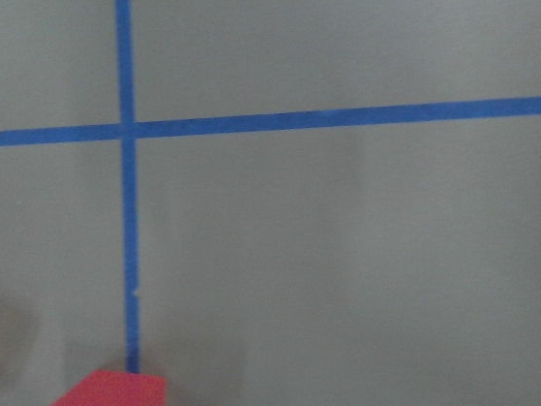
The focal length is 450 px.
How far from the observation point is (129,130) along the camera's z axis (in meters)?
0.299

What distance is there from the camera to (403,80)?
0.273 m

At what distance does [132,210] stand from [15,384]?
0.154 metres

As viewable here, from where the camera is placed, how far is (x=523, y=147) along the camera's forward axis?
0.872ft

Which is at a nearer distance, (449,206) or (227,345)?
(449,206)

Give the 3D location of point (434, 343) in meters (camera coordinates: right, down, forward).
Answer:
(0.102, 0.087, 0.278)

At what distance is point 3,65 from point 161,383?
243 millimetres

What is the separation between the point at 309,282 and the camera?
28.8cm

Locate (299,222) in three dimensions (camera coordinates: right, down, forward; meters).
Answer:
(0.019, 0.012, 0.286)

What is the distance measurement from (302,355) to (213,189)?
4.82 inches

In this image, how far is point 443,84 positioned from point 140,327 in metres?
0.251

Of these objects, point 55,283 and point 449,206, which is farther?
point 55,283

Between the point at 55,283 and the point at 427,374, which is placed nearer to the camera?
the point at 427,374

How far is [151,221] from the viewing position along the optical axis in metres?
0.300

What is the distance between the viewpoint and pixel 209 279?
296 mm

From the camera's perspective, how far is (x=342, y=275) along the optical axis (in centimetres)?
28.5

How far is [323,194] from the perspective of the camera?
0.930 feet

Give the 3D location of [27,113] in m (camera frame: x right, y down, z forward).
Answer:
(-0.168, -0.062, 0.308)

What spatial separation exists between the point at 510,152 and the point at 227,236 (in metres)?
0.182

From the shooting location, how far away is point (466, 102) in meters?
0.267

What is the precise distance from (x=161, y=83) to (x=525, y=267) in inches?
10.11
